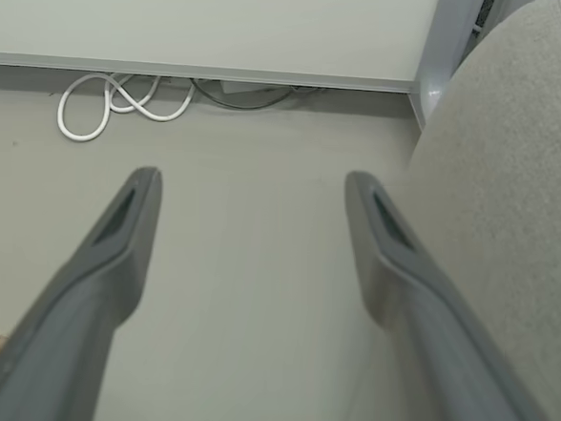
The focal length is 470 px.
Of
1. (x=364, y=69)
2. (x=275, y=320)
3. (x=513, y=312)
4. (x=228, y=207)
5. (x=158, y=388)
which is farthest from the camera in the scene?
(x=364, y=69)

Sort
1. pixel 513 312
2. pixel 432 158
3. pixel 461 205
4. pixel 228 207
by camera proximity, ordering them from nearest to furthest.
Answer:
pixel 513 312, pixel 461 205, pixel 432 158, pixel 228 207

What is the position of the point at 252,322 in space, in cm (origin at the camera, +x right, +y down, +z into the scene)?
(-3.0, 11.1, 48.4)

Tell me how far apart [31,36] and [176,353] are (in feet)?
1.552

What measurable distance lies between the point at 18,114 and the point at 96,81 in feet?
0.422

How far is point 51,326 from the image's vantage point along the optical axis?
0.068 m

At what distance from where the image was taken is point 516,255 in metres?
0.217

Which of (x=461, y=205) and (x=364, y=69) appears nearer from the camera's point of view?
(x=461, y=205)

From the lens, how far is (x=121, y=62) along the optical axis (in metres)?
0.634

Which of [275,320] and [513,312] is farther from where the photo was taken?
[275,320]

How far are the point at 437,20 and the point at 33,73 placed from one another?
624mm

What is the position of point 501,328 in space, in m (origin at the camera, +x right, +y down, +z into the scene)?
(0.099, 0.053, 0.220)

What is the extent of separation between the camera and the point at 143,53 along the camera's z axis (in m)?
0.620

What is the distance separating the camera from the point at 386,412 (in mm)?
439

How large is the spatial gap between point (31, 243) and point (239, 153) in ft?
0.926

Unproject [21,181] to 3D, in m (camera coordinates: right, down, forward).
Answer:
(-0.332, -0.036, 0.577)

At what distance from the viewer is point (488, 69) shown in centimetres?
28.6

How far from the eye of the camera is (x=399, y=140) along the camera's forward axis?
682mm

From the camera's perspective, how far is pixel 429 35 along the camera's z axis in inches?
23.05

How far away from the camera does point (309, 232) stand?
563 millimetres

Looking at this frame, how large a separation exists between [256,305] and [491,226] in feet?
0.988

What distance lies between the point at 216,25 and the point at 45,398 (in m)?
0.590
